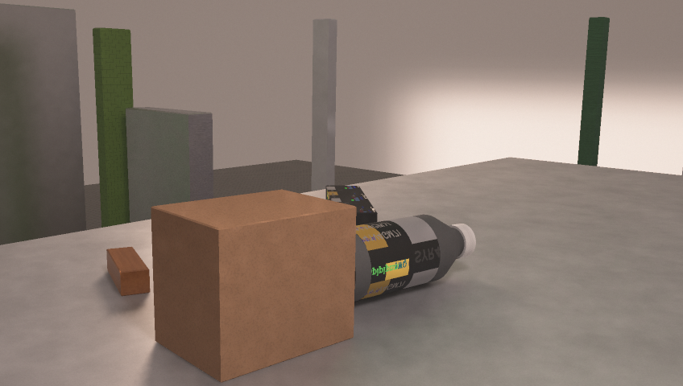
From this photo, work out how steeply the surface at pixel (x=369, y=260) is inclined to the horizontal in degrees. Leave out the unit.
69
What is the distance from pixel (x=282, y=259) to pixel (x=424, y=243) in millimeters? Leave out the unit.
168
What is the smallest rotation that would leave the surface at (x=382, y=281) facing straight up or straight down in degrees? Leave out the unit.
73
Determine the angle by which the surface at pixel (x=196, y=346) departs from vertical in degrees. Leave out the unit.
0
